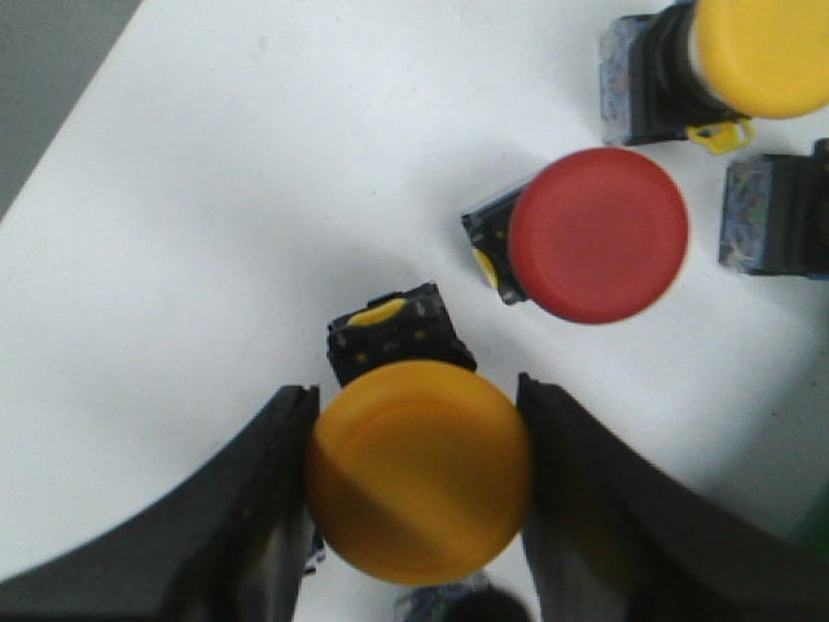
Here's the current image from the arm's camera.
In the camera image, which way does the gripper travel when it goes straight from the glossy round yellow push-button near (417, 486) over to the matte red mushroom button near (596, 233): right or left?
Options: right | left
right
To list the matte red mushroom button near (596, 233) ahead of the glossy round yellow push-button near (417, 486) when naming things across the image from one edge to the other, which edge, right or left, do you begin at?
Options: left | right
right
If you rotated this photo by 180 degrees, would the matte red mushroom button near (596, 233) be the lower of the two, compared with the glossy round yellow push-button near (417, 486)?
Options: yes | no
yes
